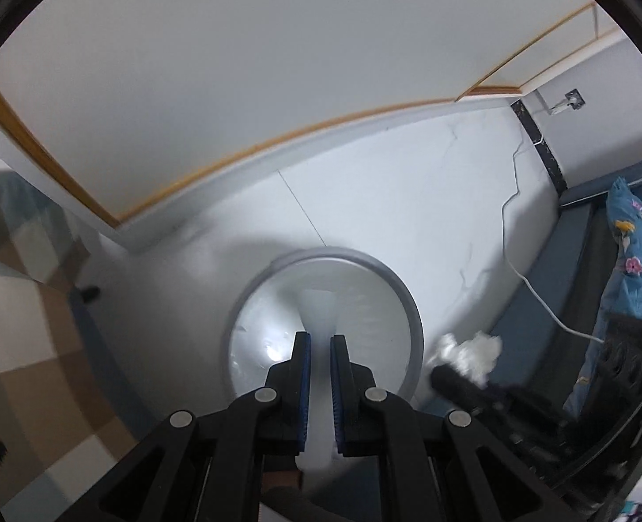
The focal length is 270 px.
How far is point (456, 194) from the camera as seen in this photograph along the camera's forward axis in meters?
0.636

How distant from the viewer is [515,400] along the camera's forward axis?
115 millimetres

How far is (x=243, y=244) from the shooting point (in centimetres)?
45.0

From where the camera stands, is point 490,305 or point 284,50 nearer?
point 284,50

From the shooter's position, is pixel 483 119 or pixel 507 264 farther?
pixel 483 119

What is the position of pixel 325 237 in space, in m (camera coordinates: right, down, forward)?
(0.009, -0.042, 0.499)

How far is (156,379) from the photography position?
14.24 inches

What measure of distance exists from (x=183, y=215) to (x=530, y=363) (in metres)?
0.665

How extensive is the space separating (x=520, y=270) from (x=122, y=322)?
3.365 feet

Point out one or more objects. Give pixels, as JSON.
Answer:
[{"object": "white strip", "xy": [319, 315]}, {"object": "round bin", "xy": [407, 302]}]

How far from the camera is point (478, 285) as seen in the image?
61.2cm

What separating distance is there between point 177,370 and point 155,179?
0.986 feet

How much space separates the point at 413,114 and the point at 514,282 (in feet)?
1.840

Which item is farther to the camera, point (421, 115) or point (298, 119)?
point (421, 115)

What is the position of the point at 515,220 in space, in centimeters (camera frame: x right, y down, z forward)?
(64.6, -14.5, 72.8)

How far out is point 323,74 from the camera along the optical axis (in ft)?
0.872

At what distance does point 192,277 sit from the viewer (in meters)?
0.413

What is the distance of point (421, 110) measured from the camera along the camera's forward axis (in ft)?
1.824
